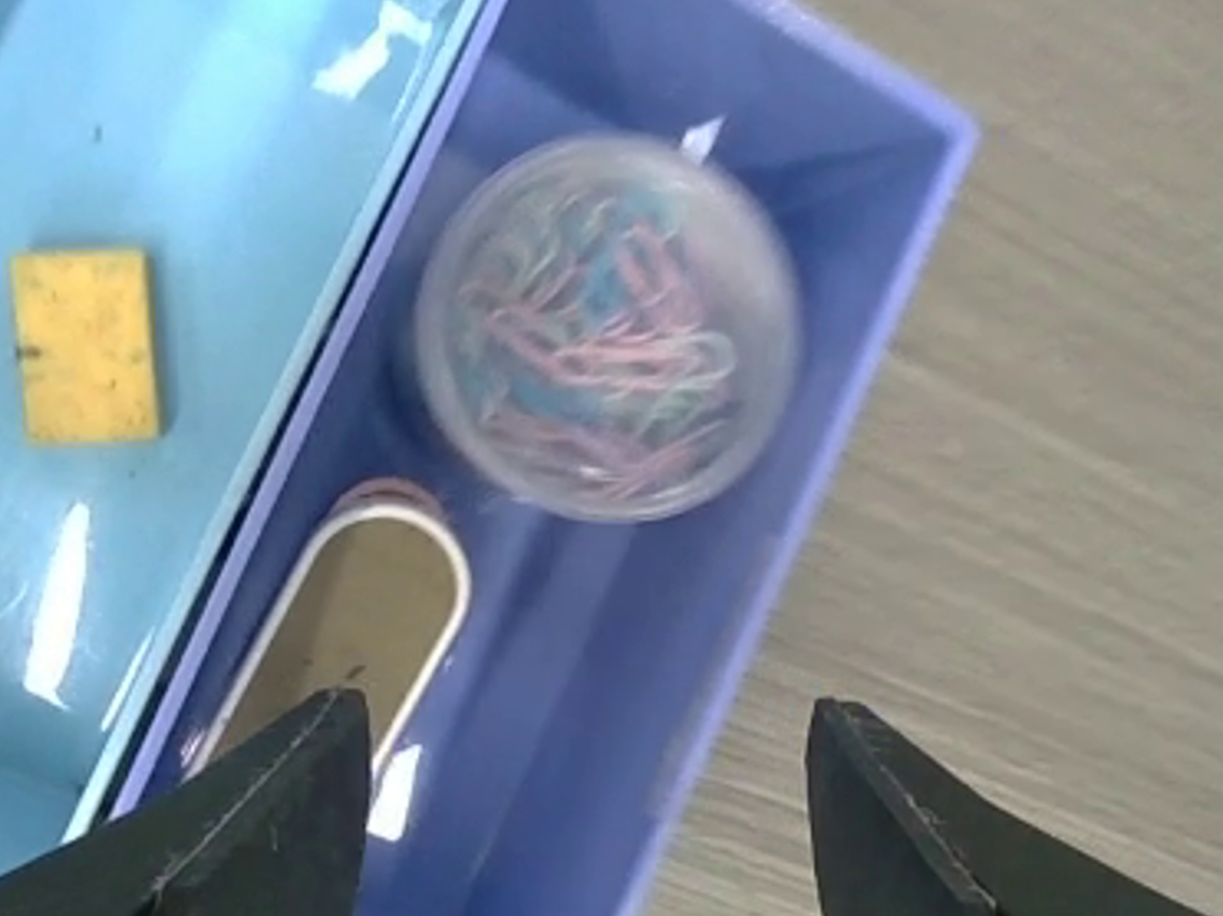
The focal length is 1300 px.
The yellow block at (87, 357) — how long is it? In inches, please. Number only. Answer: 1.2
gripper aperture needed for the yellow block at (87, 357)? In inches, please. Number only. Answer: 0.8
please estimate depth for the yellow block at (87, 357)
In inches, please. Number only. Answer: 8.5
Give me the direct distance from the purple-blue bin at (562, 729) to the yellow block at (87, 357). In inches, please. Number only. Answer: 4.2
